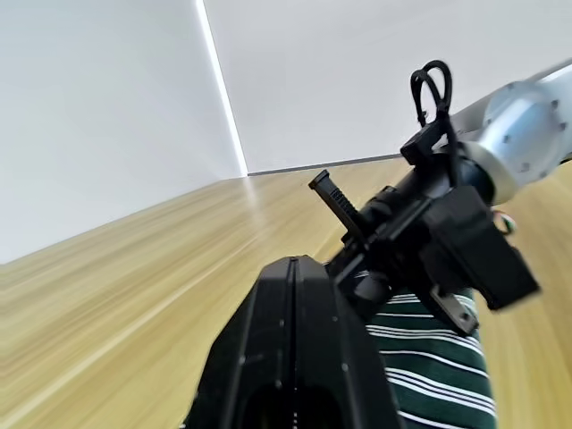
[request] Let me know the depth of point column 249, row 56.
[reply] 31.7 in
[request] Point column 158, row 256: more than 36 in from the lens or not? (Y/N)
[reply] N
[request] Which is closest to the camera between point column 147, row 365 and point column 185, row 15?
[reply] point column 147, row 365
[request] Measure point column 185, row 15 to point column 445, row 334, straight line.
[reply] 37.8 in
[request] Work out how far point column 445, row 334 is from the camera's viewpoint.
[reply] 7.4 in
[request] Relative to the camera, is point column 262, row 90 nearer than point column 477, row 110? (Y/N)
[reply] N
